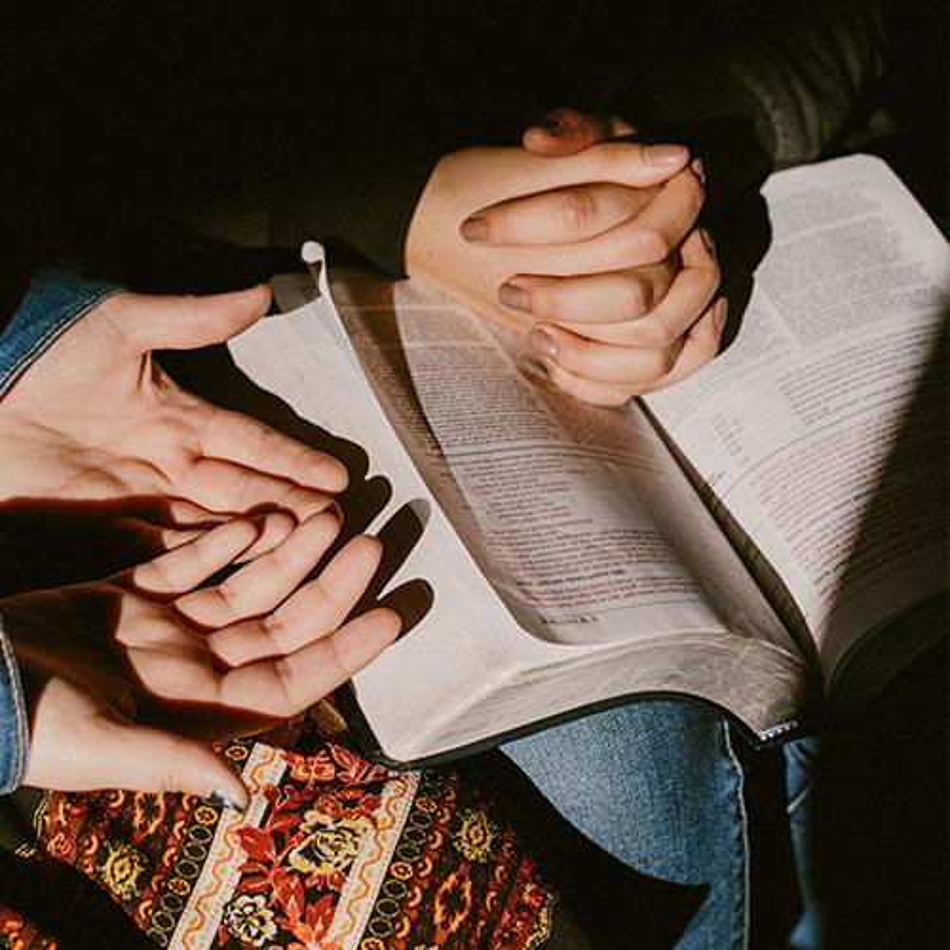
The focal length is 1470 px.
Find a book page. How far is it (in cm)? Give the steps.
Location: (548, 481)
Edge pixels: (335, 284), (787, 645)
Span in pixels = √((787 − 335)² + (645 − 284)²) = 578 px
Actual span ≈ 22.0 cm
Distance from the camera = focal length × actual span ÷ span in pixels = 1470 × 22.0 ÷ 578 = 56.0 cm
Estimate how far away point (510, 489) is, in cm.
54.5
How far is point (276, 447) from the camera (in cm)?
55.1
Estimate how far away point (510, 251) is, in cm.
59.4
